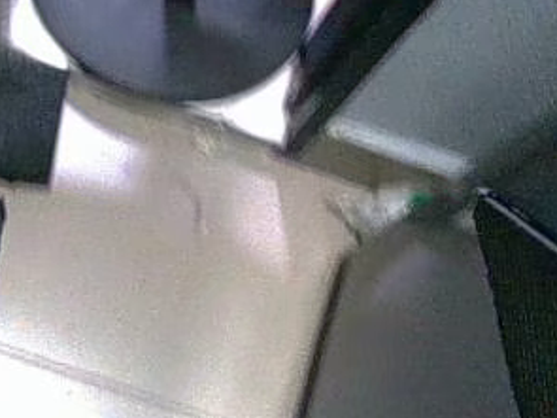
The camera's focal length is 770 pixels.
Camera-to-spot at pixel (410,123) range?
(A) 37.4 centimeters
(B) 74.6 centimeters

B

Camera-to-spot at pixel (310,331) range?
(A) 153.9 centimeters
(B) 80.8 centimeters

B

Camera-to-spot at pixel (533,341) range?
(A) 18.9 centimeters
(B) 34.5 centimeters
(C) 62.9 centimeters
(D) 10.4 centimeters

D

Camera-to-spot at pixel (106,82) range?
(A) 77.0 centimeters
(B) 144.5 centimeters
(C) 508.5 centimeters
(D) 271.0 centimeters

A

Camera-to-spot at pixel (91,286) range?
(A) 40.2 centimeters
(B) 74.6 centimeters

B

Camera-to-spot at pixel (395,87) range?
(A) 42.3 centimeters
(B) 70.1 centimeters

B

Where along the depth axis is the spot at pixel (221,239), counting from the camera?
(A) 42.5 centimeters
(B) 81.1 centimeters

B

